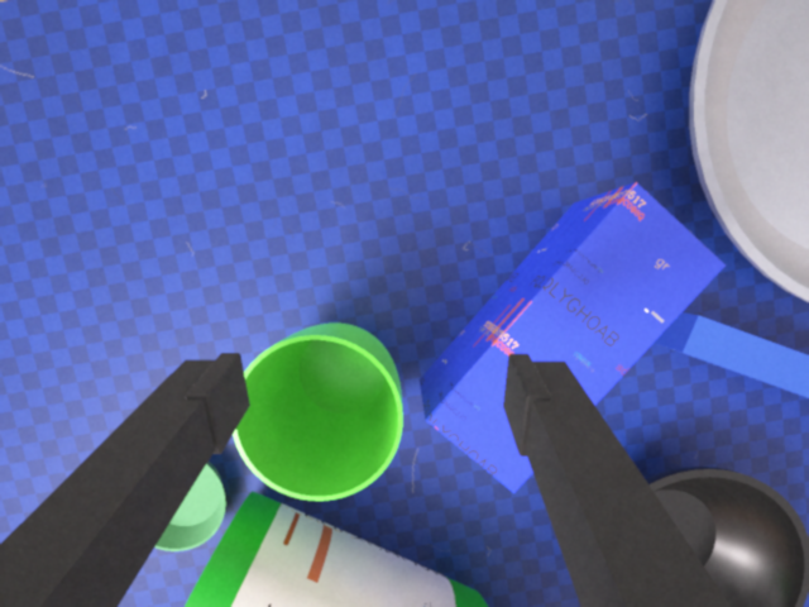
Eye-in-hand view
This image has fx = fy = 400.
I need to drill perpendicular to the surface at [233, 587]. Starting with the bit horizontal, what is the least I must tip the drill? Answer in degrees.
around 51 degrees

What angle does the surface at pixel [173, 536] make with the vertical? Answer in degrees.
around 29 degrees

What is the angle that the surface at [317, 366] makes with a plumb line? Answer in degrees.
around 90 degrees

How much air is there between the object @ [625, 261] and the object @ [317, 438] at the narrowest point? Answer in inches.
around 0.3 in

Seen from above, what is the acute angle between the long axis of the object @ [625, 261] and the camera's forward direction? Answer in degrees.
around 45 degrees

